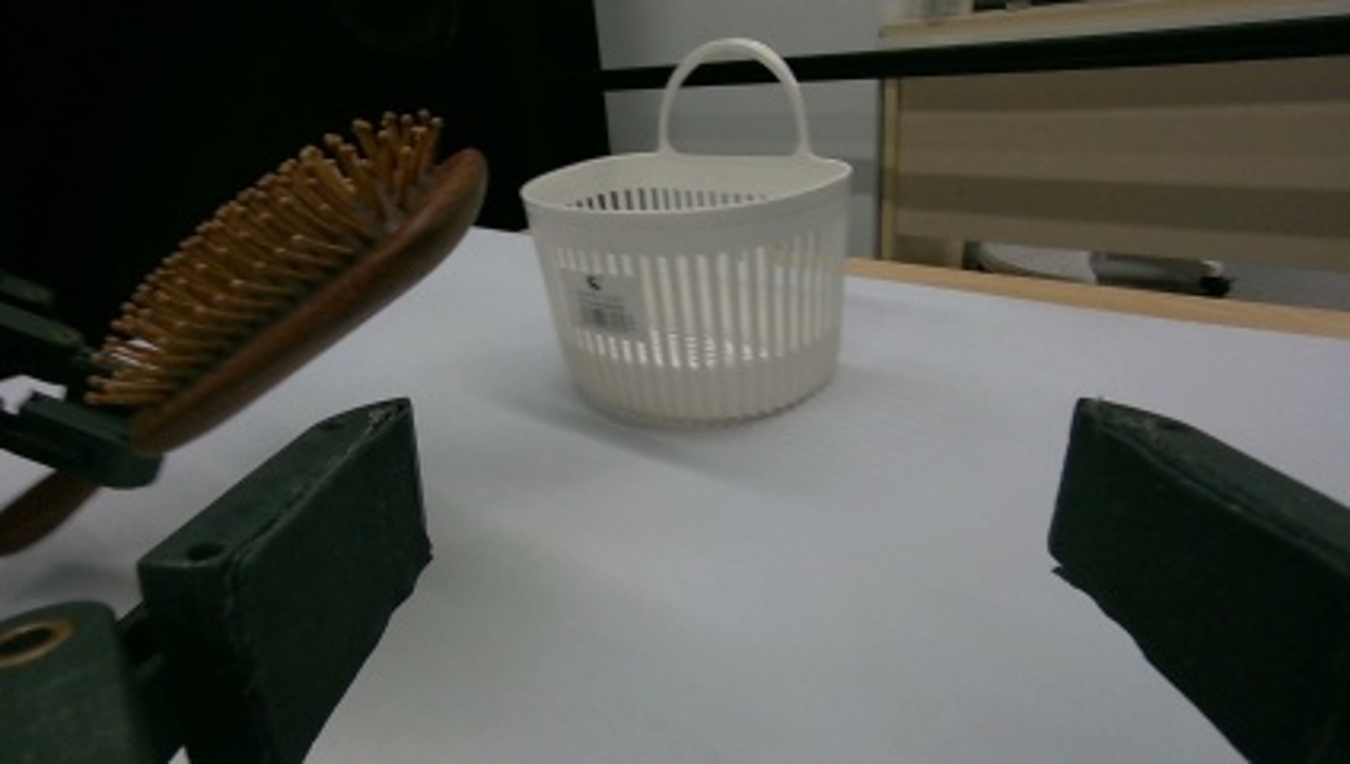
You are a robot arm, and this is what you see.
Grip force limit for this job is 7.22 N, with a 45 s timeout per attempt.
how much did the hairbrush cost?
can't tell from the photo
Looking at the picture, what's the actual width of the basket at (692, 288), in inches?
5.5
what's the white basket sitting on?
a white tabletop
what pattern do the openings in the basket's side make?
narrow vertical slots
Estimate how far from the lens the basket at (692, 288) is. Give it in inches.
11.1
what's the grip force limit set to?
The grip force limit is 7.22 N.
